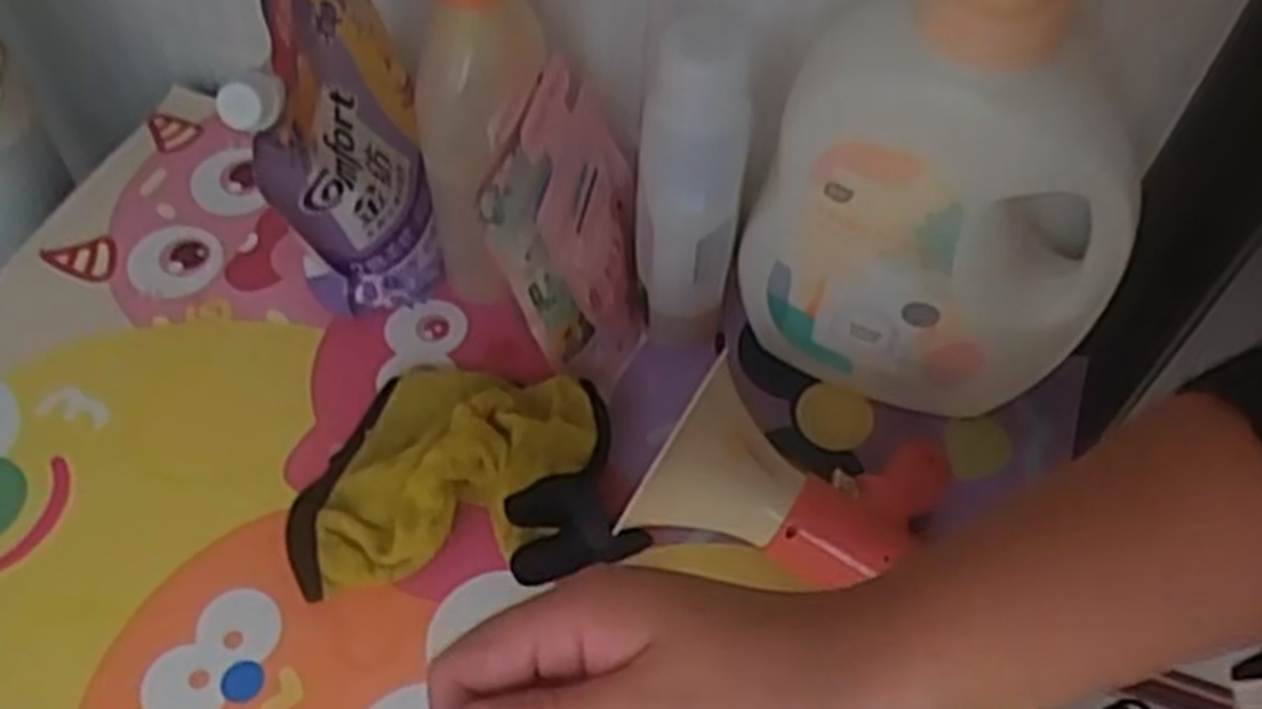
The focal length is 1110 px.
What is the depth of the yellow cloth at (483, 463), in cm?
56.1
